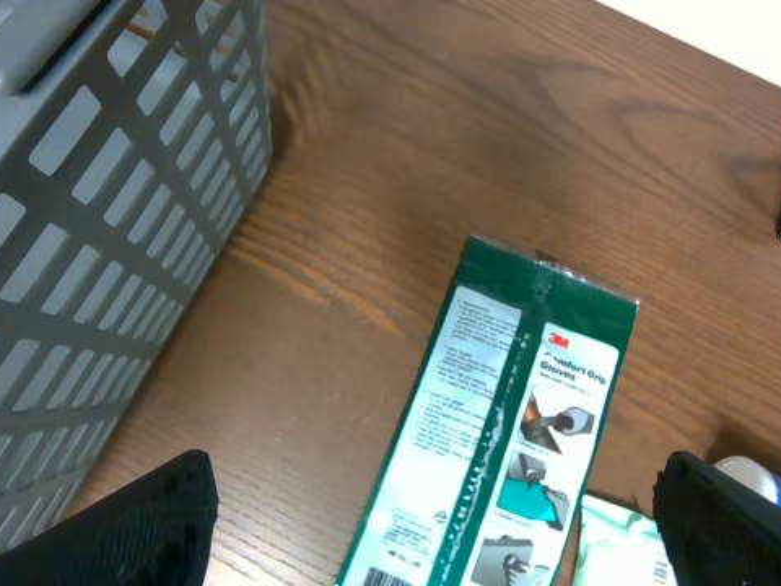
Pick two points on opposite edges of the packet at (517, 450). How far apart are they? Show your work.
Physical size ~ 13.3 cm
Endpoints: (405, 407), (584, 476)
Apparent size = sqrt((584 - 405)**2 + (476 - 407)**2) = 192 px
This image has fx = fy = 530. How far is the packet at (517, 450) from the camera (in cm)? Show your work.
Depth = focal length * physical size / apparent size = 530 * 13.3 / 192 = 36.7 cm
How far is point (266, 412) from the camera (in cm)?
35.8
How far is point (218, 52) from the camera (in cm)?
21.4
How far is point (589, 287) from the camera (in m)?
0.405
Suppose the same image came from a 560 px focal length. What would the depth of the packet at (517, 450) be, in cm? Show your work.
Depth = focal length * physical size / apparent size = 560 * 13.3 / 192 = 38.8 cm
